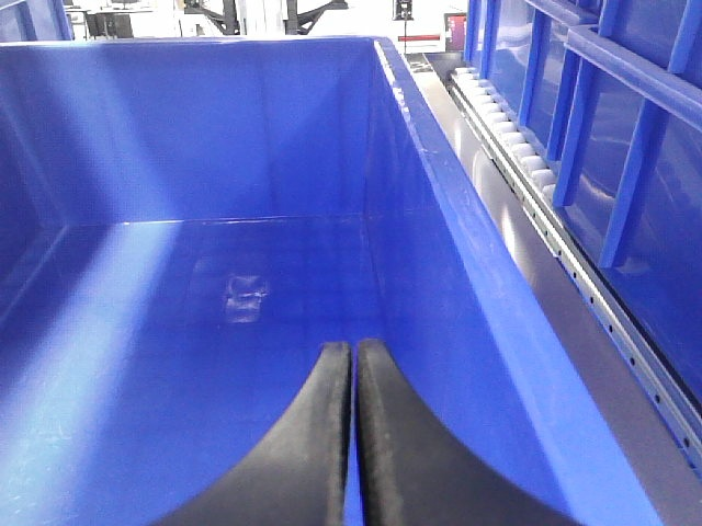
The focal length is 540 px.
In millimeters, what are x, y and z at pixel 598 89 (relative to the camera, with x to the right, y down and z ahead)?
(214, -136, 475)

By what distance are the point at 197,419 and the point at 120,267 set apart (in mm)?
195

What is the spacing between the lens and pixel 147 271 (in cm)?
47.5

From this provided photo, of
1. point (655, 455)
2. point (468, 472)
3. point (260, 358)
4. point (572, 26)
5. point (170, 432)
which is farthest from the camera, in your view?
point (572, 26)

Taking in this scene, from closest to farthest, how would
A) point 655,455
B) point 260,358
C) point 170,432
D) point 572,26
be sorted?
1. point 655,455
2. point 170,432
3. point 260,358
4. point 572,26

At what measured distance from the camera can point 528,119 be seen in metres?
0.70

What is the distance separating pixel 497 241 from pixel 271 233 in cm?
34.4

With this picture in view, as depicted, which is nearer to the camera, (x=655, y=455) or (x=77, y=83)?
(x=655, y=455)

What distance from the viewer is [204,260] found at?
489mm

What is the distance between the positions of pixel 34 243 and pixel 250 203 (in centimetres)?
19.9

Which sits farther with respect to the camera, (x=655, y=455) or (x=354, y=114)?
(x=354, y=114)

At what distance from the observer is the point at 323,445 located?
0.08m

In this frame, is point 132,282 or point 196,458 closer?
point 196,458

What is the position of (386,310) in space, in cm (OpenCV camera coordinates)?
(2.6, 4.8, 40.1)

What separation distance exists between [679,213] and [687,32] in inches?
4.60

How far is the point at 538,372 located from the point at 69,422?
0.998 feet

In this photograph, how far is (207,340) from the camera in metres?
0.40

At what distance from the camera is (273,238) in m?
0.52

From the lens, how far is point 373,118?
466 millimetres

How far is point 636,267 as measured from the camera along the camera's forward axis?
0.42 meters

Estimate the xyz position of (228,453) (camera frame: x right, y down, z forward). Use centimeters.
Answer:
(-7.2, 12.2, 32.1)

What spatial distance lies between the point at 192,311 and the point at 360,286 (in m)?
0.14

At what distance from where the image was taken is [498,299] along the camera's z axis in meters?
0.18
